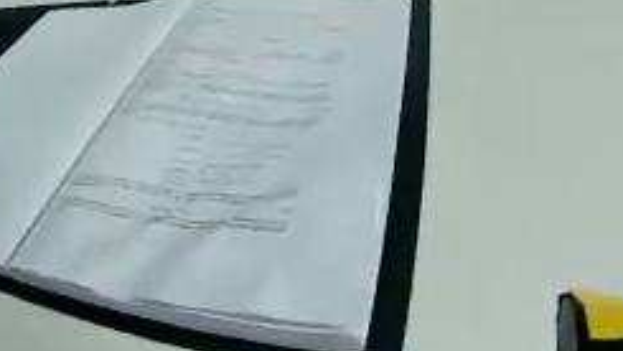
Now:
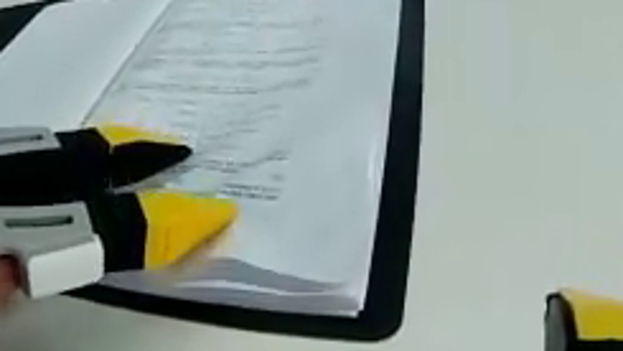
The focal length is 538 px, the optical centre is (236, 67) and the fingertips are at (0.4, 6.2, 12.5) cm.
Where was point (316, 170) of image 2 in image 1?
[323, 209]
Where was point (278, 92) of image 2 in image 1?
[286, 127]
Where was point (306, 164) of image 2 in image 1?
[313, 201]
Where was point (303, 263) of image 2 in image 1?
[309, 301]
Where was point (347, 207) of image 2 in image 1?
[351, 249]
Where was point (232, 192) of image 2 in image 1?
[239, 224]
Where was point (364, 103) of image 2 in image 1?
[370, 144]
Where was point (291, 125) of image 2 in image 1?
[298, 161]
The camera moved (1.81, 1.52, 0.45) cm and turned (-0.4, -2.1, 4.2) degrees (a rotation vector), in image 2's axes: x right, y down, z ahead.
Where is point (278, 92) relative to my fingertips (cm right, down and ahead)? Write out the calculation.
Same point in image 1: (286, 127)
Lens distortion: small
Corrected for the turn = (286, 127) rotated by (0.4, 2.1, -4.2) degrees = (310, 119)
Shift in x = 310 - 278 = 32 px
Pixels from centre = 310 - 236 = 74 px
Depth = (focal length * move right - pixels from centre * move ahead) / shift = (538 * 1.81 - 74 * 0.45) / 32 = (973.78 - 33.3) / 32 = 940.48 / 32 = 29.4 cm
Right of the camera = (x - centre x) * depth / focal length = (278 - 236) * 29.4 / 538 = 2.3 cm
Down from the camera = (y - centre y) * depth / focal length = (92 - 67) * 29.4 / 538 = 1.4 cm
Offset = (right, down, depth) - fingertips = (2.3, 1.4, 29.4) - (0.4, 6.2, 12.5) = (1.9, -4.8, 16.9) cm
Between the fingers? no
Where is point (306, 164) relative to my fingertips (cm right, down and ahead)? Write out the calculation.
Same point in image 1: (313, 201)
Lens distortion: small
Corrected for the turn = (313, 201) rotated by (0.4, 2.1, -4.2) degrees = (343, 191)
Shift in x = 343 - 306 = 37 px
Pixels from centre = 343 - 236 = 107 px
Depth = (focal length * move right - pixels from centre * move ahead) / shift = (538 * 1.81 - 107 * 0.45) / 37 = (973.78 - 48.15) / 37 = 925.63 / 37 = 25.0 cm
Right of the camera = (x - centre x) * depth / focal length = (306 - 236) * 25.0 / 538 = 3.3 cm
Down from the camera = (y - centre y) * depth / focal length = (164 - 67) * 25.0 / 538 = 4.5 cm
Offset = (right, down, depth) - fingertips = (3.3, 4.5, 25.0) - (0.4, 6.2, 12.5) = (2.9, -1.7, 12.5) cm
Between the fingers? no
